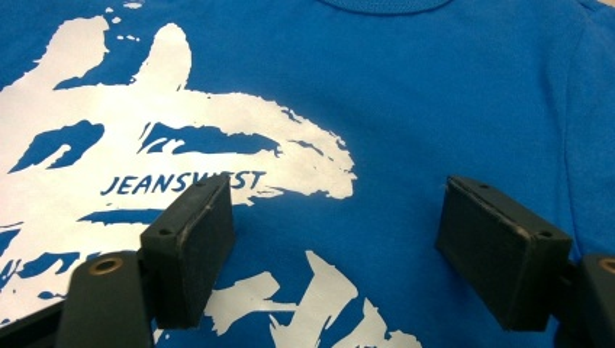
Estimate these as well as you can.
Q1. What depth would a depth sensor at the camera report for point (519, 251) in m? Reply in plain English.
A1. Somewhere near 0.062m.

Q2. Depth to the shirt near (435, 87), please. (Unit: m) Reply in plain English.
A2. I'd estimate 0.132m.

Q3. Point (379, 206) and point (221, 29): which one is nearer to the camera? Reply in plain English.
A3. Point (379, 206) is closer to the camera.

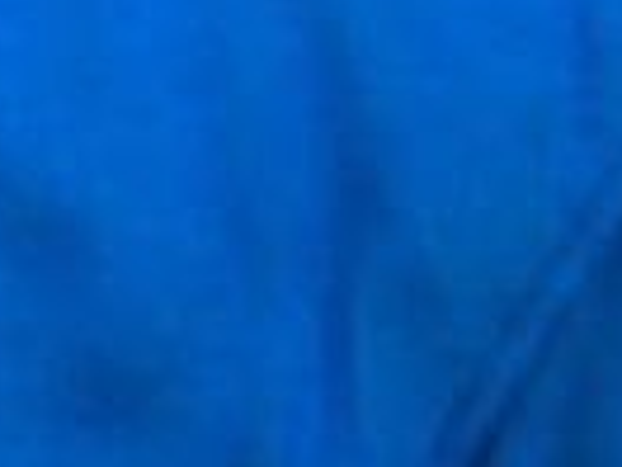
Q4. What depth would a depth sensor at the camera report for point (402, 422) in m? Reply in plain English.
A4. Somewhere near 0.133m.

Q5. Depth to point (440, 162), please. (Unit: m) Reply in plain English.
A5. I'd estimate 0.149m.

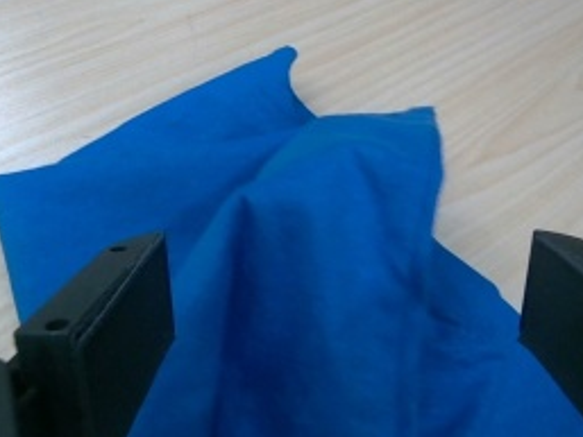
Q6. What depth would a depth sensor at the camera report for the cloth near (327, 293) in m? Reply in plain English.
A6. Somewhere near 0.117m.

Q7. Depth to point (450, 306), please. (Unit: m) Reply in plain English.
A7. I'd estimate 0.174m.

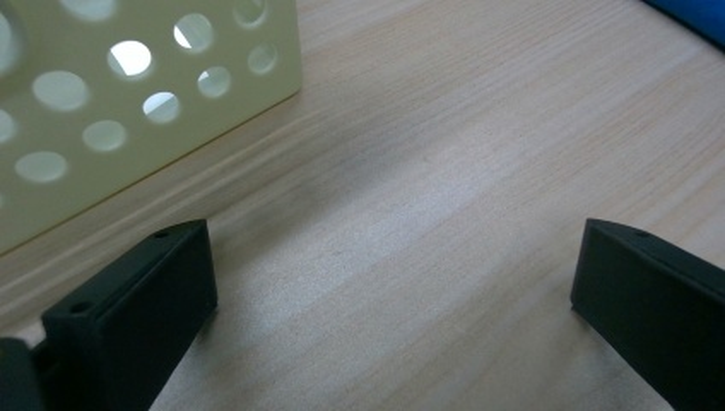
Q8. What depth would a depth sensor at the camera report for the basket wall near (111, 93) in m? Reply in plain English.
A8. Somewhere near 0.084m.

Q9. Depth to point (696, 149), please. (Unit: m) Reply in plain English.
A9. I'd estimate 0.119m.

